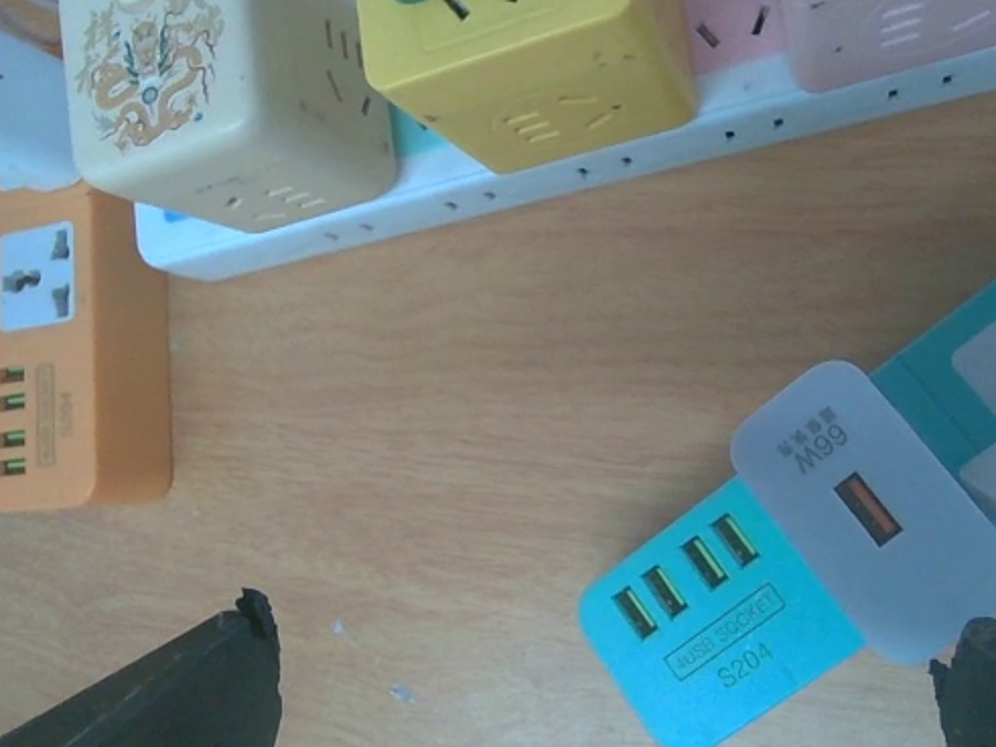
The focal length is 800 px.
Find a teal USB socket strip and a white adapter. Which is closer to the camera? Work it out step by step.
Teal USB socket strip: pixel (721, 618), depth: about 19.1 cm
White adapter: pixel (915, 565), depth: about 13.3 cm
Depths: 13.3 < 19.1
Closer to the camera: white adapter
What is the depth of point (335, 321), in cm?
26.5
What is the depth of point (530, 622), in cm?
23.7
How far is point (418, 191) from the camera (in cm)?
22.6
